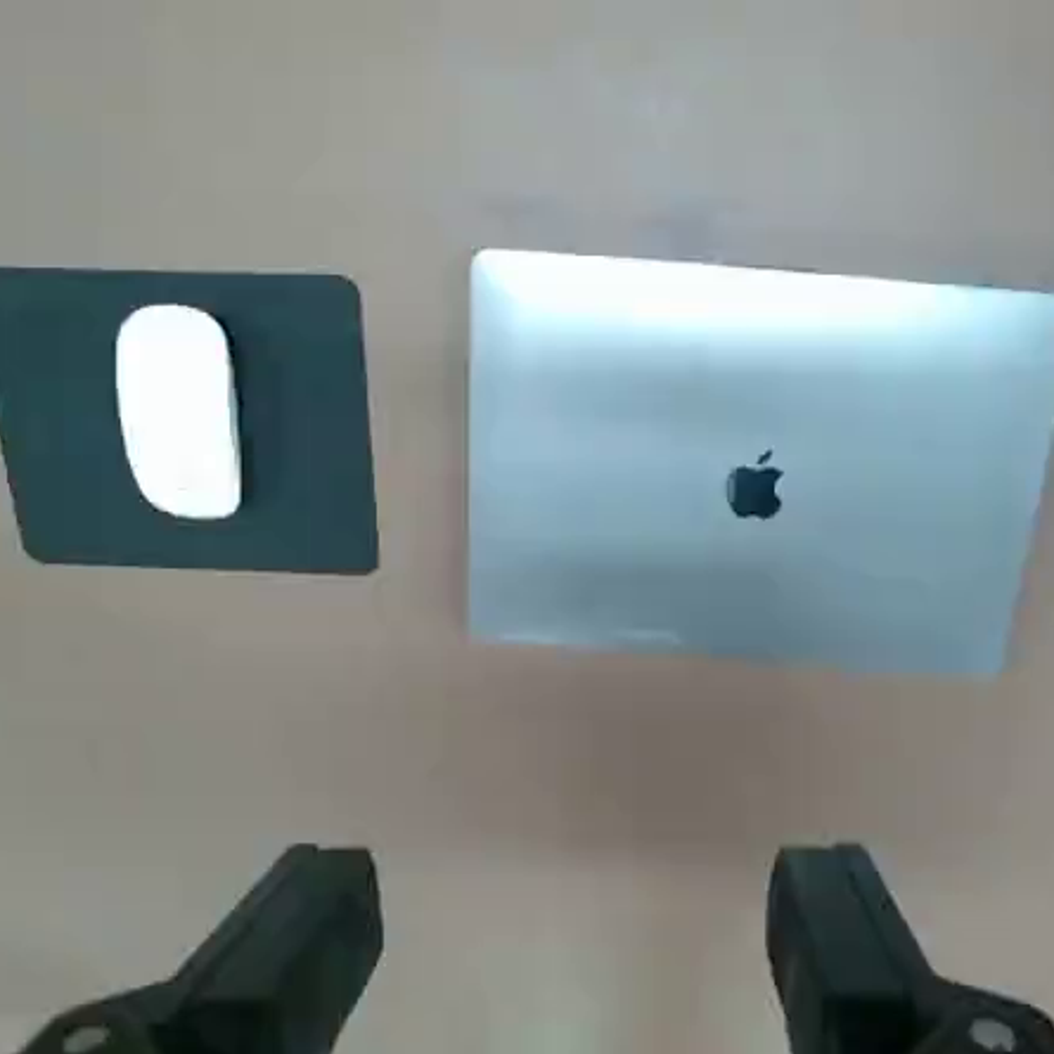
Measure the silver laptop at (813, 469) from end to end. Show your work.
Actual size ≈ 30.6 cm
Edges: (470, 442), (1041, 488)
Size in the image = √((1041 - 470)² + (488 - 442)²) = 573 px
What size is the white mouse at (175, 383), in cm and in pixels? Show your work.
Actual size ≈ 11.2 cm
Edges: (170, 307), (185, 517)
Size in the image = √((185 - 170)² + (517 - 307)²) = 211 px
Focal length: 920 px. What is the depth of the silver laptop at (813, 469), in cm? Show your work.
Distance from the camera = focal length · actual size / size in the image = 920 · 30.6 / 573 = 49.1 cm
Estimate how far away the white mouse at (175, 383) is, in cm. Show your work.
Distance from the camera = focal length · actual size / size in the image = 920 · 11.2 / 211 = 48.8 cm
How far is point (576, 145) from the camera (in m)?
0.446
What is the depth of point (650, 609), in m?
0.521
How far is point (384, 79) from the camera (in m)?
0.439
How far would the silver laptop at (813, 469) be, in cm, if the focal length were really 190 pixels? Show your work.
Distance from the camera = focal length · actual size / size in the image = 190 · 30.6 / 573 = 10.1 cm
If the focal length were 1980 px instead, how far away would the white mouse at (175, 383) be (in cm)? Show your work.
Distance from the camera = focal length · actual size / size in the image = 1980 · 11.2 / 211 = 105.1 cm
